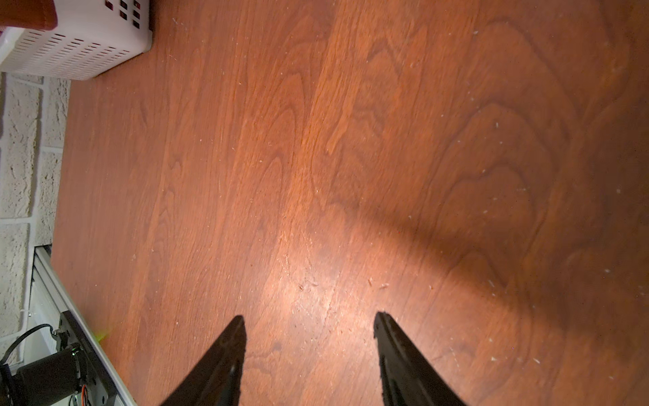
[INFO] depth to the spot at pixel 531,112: 11.3 cm
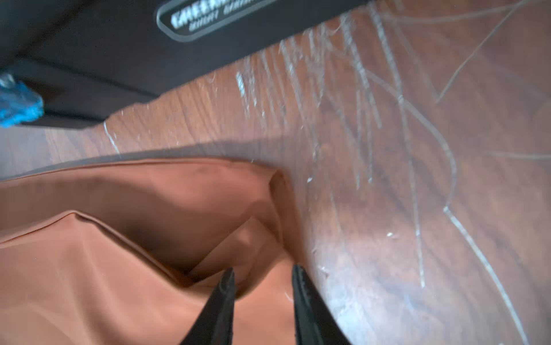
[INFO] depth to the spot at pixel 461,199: 10.5 cm
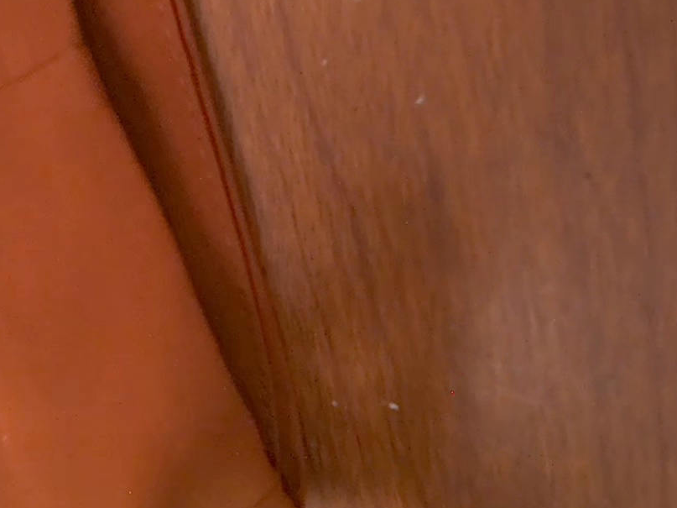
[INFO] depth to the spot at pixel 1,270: 10.0 cm
